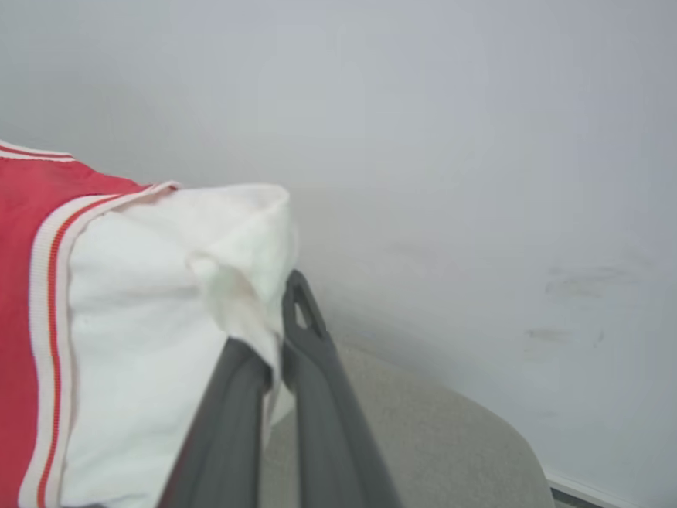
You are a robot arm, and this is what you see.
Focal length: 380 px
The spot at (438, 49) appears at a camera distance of 36.1 cm.
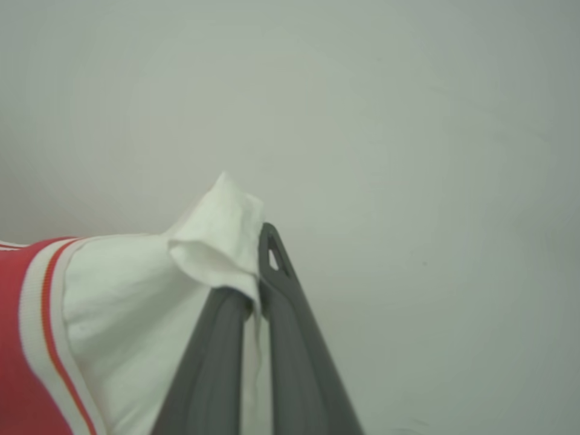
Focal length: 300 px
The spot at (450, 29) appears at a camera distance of 28.5 cm.
